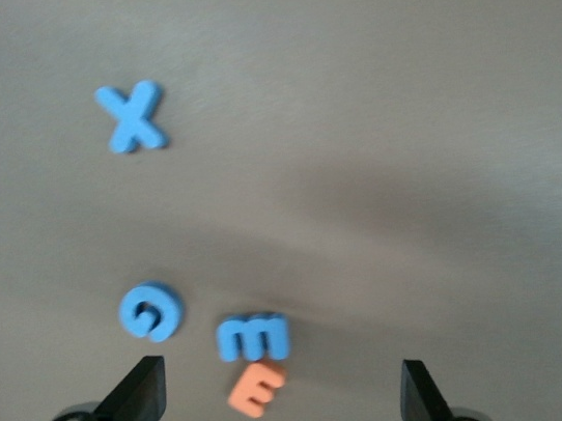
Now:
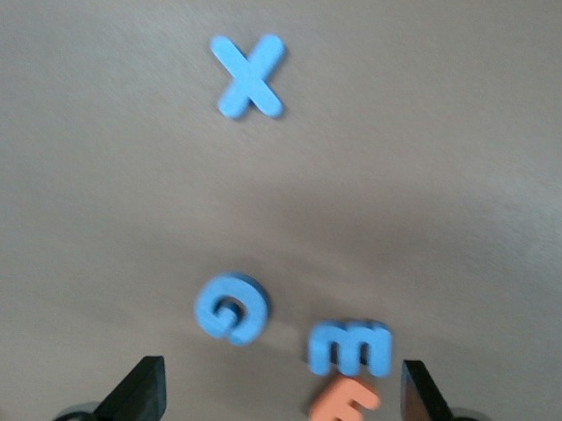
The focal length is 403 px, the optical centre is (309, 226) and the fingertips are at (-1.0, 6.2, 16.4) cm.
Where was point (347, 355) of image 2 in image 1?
[251, 343]
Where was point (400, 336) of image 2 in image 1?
[297, 323]
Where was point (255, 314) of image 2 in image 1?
[170, 315]
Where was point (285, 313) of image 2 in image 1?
[196, 312]
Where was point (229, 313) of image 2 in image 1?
[148, 316]
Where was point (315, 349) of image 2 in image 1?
[223, 341]
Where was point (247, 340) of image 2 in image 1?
[166, 338]
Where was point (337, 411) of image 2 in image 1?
[250, 391]
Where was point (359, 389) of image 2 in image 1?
[265, 371]
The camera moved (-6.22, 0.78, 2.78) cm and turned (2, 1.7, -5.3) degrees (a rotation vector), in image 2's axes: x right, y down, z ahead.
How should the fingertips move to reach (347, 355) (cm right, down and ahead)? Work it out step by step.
Same point in image 1: (251, 343)
Lens distortion: small
With the camera's turn undone = (251, 343) rotated by (-2, -1.7, 5.3) degrees = (227, 353)
Disparity in x = 227 − 347 = -120 px
Pixels from centre = 227 − 309 = -82 px
Depth = (focal length × move right − pixels from centre × move ahead) ÷ disparity = (403 × (-6.22) − (-82) × 2.78) ÷ (-120) = (-2506.66 − (-227.96)) ÷ (-120) = -2278.7 ÷ (-120) = 19.0 cm
Right of the camera = (x − centre x) × depth ÷ focal length = (347 − 309) × 19.0 ÷ 403 = 1.8 cm
Down from the camera = (y − centre y) × depth ÷ focal length = (355 − 226) × 19.0 ÷ 403 = 6.1 cm
From the fingertips = (right, down, depth) − fingertips = (1.8, 6.1, 19.0) − (-1.0, 6.2, 16.4) = (2.8, -0.1, 2.6) cm
If I closed now, would that point be between the fingertips? no
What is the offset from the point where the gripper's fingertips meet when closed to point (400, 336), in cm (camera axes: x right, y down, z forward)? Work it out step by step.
Same point in image 1: (297, 323)
Lens distortion: small
With the camera's turn undone = (297, 323) rotated by (-2, -1.7, 5.3) degrees = (275, 336)
Disparity in x = 275 − 400 = -125 px
Pixels from centre = 275 − 309 = -34 px
Depth = (focal length × move right − pixels from centre × move ahead) ÷ disparity = (403 × (-6.22) − (-34) × 2.78) ÷ (-125) = (-2506.66 − (-94.52)) ÷ (-125) = -2412.14 ÷ (-125) = 19.3 cm
Right of the camera = (x − centre x) × depth ÷ focal length = (400 − 309) × 19.3 ÷ 403 = 4.4 cm
Down from the camera = (y − centre y) × depth ÷ focal length = (336 − 226) × 19.3 ÷ 403 = 5.3 cm
From the fingertips = (right, down, depth) − fingertips = (4.4, 5.3, 19.3) − (-1.0, 6.2, 16.4) = (5.4, -0.9, 2.9) cm
If I closed now, would that point be between the fingertips? no
